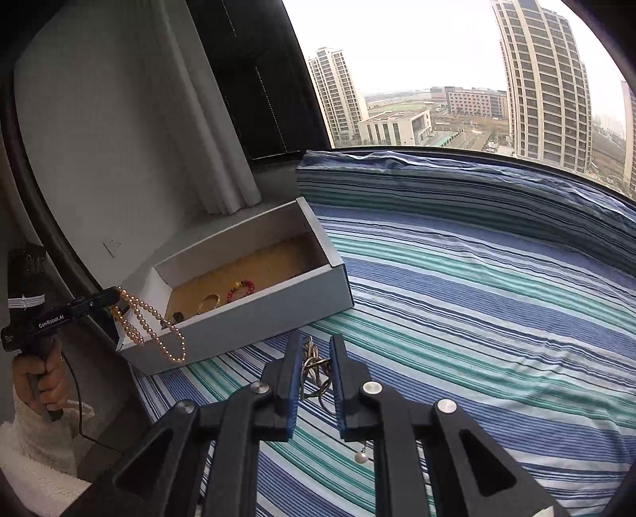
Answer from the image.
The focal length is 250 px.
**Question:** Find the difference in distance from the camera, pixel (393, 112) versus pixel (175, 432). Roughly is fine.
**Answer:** About 54 cm.

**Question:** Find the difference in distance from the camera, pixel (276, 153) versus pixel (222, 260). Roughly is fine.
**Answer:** About 30 cm.

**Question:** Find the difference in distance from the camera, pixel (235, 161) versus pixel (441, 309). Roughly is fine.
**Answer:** About 46 cm.

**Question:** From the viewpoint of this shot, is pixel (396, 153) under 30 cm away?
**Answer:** No.

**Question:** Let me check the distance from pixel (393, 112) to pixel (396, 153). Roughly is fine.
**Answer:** About 18 cm.

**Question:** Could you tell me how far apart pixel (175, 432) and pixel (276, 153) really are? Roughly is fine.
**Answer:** About 104 cm.

